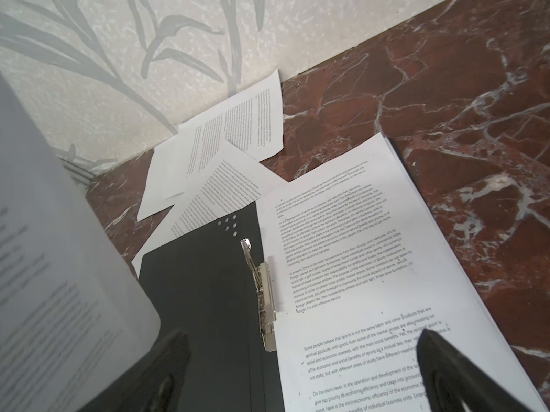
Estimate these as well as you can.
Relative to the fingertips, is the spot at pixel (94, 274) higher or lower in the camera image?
higher
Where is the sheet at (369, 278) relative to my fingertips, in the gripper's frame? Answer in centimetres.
right by 8.0 / down by 9.7 / forward by 13.8
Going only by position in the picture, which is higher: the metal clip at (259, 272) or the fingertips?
the metal clip at (259, 272)
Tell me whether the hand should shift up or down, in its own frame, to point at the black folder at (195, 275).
down
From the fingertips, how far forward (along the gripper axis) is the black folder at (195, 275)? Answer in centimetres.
22.8
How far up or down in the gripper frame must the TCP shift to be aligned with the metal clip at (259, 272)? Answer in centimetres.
down by 12.7
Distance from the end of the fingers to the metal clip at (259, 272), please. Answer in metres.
0.229
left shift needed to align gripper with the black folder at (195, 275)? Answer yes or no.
yes
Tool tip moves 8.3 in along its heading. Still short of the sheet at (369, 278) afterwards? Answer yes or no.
no
